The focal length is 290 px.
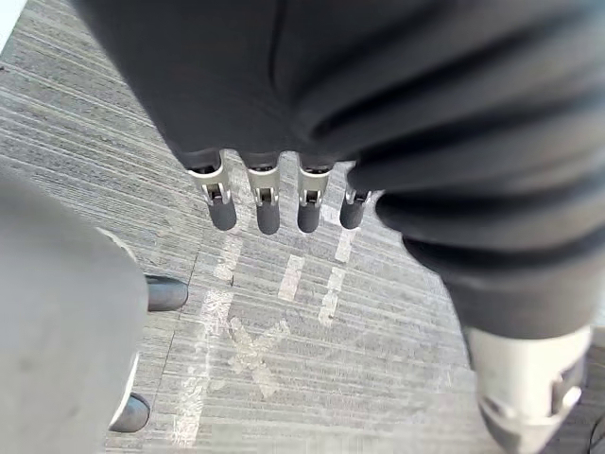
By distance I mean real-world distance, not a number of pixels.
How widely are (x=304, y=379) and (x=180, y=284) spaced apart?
352 mm

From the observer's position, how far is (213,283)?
57.5cm

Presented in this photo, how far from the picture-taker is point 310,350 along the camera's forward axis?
656mm

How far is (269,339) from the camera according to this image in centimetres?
61.9

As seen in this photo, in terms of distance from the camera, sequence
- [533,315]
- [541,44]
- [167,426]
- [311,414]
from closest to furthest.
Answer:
[541,44] → [533,315] → [167,426] → [311,414]

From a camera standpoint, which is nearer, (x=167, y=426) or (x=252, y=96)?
(x=252, y=96)

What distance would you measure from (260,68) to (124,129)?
1.893 feet

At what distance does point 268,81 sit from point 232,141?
25mm

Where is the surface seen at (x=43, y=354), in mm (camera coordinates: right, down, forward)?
(-133, 59, 140)

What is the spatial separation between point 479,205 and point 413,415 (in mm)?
909

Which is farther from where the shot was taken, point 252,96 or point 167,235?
point 167,235

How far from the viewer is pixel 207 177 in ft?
0.38

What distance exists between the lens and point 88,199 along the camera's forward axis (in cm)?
49.3

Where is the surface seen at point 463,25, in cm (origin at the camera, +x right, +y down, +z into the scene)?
(2.5, -3.5, 4.8)

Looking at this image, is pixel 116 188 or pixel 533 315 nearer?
pixel 533 315

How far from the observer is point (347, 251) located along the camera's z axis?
0.69 meters

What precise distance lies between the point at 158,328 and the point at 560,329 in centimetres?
60.3

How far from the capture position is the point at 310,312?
2.149ft

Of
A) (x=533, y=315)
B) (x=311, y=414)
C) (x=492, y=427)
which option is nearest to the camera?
(x=533, y=315)

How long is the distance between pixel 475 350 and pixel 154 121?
114mm

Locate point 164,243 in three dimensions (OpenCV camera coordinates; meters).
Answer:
(-0.279, 0.015, 0.538)

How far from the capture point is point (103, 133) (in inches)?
19.71

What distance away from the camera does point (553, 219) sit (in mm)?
54
